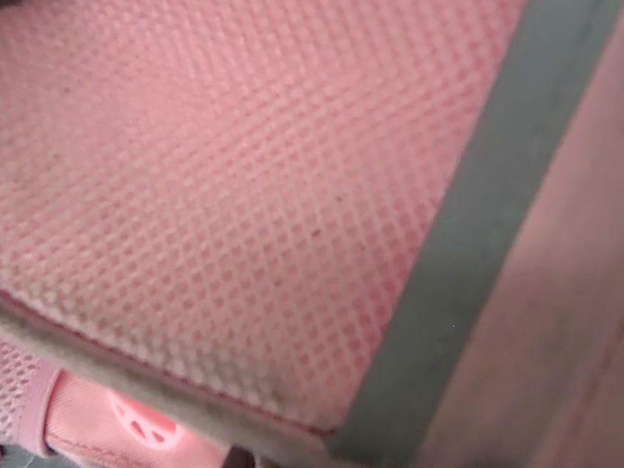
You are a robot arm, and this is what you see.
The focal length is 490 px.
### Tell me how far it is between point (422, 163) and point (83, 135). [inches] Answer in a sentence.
Measured in 3D, the distance from point (422, 163) to point (83, 135) is 2 in.

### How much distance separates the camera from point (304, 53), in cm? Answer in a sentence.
Point (304, 53) appears at a camera distance of 7 cm.

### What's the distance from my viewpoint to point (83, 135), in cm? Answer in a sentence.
Looking through the camera, point (83, 135) is about 7 cm away.

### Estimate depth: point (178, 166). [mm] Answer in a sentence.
Measured from the camera, point (178, 166) is 73 mm away.

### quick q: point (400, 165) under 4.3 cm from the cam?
Nope.

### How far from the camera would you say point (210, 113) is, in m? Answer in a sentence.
Point (210, 113) lies at roughly 0.07 m from the camera.

